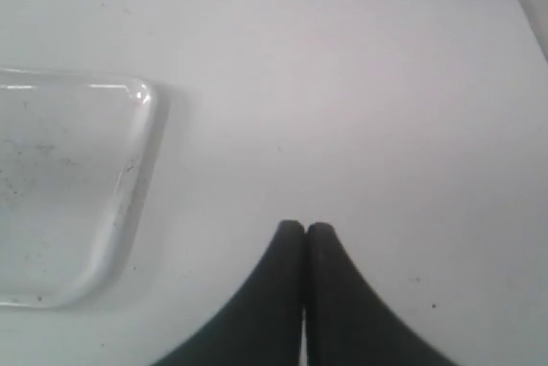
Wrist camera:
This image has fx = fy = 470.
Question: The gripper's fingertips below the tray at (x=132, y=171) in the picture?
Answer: yes

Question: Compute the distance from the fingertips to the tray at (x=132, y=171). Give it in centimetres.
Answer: 26.5

